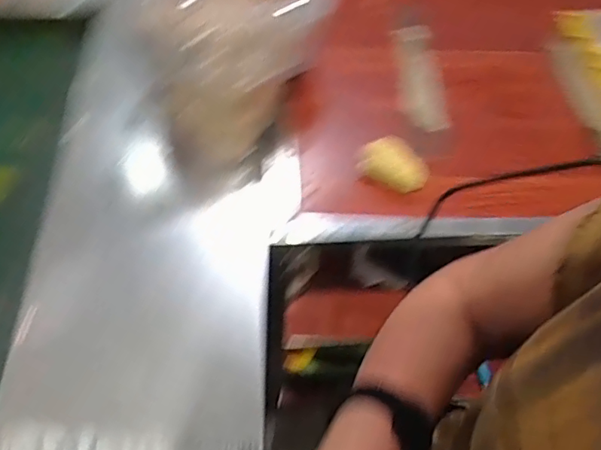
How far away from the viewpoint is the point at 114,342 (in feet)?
2.056

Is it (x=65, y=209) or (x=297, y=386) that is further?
(x=297, y=386)

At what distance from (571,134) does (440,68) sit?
207mm

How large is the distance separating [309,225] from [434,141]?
0.807 feet

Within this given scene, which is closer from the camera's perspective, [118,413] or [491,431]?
[491,431]

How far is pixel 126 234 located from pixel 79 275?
7.8 cm

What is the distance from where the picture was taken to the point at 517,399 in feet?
1.020

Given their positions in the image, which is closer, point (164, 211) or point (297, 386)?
point (164, 211)

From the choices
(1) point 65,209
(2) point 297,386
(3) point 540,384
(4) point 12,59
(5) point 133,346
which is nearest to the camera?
(3) point 540,384

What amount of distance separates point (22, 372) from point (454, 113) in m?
0.626

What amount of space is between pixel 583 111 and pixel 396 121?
25.4 cm

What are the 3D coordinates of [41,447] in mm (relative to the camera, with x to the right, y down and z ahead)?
(-250, 215, 538)

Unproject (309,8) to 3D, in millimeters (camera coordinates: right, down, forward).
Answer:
(11, -286, 735)

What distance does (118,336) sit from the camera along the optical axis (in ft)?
2.079

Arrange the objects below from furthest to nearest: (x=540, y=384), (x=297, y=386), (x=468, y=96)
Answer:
(x=297, y=386) → (x=468, y=96) → (x=540, y=384)

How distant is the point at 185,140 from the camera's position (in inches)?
28.41

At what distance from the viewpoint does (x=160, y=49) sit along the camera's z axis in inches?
28.50

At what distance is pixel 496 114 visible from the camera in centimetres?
77.4

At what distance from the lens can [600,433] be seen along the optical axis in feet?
0.861

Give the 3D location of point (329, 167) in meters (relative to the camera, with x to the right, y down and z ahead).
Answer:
(0.040, -0.080, 0.773)

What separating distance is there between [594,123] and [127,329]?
0.670m

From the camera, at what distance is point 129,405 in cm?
57.3

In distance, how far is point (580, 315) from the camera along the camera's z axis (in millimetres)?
282
